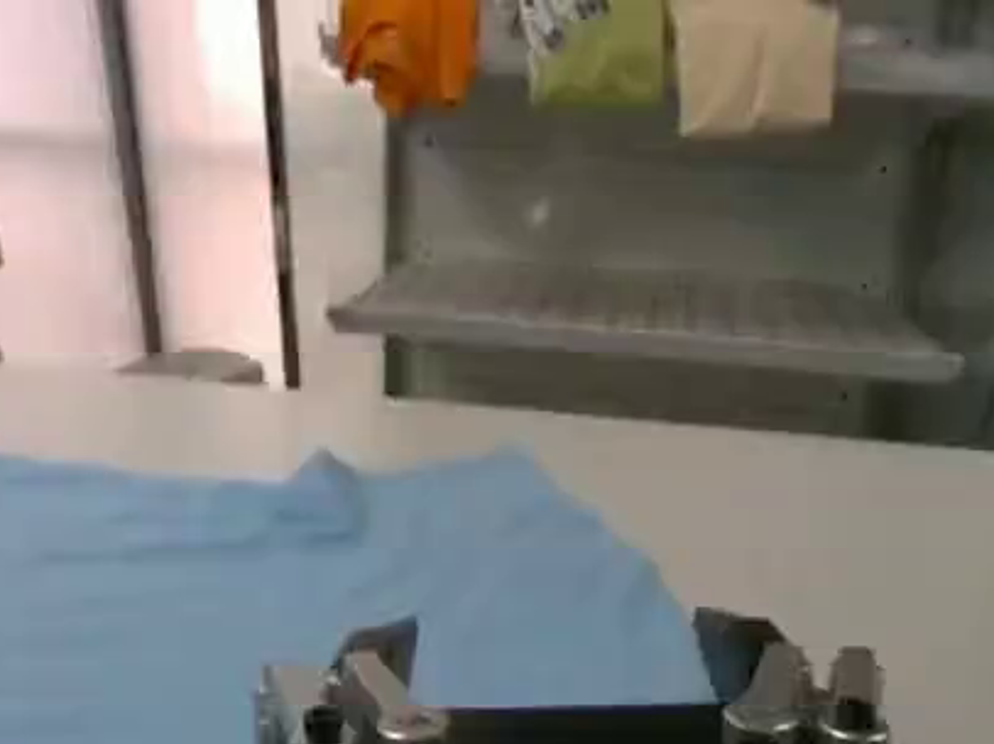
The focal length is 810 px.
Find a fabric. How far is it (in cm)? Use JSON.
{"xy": [755, 45], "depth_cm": 98.9}
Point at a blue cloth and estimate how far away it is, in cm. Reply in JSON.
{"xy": [20, 617], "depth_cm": 36.6}
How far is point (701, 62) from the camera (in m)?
1.002
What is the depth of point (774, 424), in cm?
149.2
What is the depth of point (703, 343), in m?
1.123
